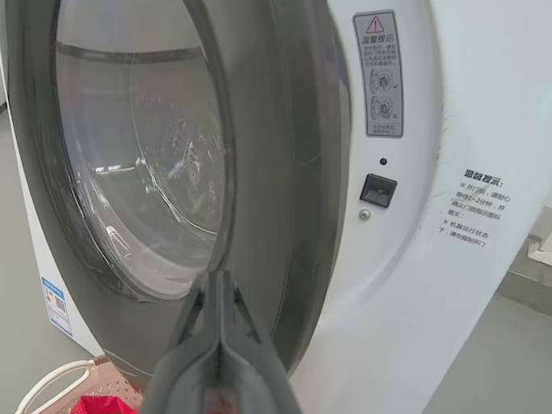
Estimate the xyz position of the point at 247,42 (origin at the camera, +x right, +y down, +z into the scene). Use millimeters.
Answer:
(-14, -74, 189)

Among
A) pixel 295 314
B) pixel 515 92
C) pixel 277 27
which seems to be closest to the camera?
pixel 277 27

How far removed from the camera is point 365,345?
0.36 metres

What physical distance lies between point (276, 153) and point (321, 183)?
0.03 metres

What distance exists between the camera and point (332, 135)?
17.6cm

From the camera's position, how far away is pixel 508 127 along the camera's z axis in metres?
0.27

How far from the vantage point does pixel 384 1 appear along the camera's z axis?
294mm

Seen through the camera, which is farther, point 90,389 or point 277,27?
point 90,389

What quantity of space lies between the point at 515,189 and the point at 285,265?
0.17m

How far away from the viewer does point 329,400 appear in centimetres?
40.7

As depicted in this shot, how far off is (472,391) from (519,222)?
67.8 cm

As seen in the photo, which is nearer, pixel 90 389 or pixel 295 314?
pixel 295 314

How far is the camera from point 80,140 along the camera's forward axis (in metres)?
0.48

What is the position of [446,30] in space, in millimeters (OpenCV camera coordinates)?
(100, -105, 268)

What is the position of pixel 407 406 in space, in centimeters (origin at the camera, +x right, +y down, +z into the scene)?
(11.8, 18.1, 36.5)

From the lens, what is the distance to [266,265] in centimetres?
21.0

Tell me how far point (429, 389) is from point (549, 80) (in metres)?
0.24

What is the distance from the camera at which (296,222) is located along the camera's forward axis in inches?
7.40

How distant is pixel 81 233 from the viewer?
0.48m

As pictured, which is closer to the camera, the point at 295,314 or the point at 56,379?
the point at 295,314

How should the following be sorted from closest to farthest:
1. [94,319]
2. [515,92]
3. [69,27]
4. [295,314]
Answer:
[295,314]
[515,92]
[69,27]
[94,319]

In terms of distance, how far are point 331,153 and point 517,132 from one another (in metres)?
0.15

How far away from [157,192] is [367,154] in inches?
10.49
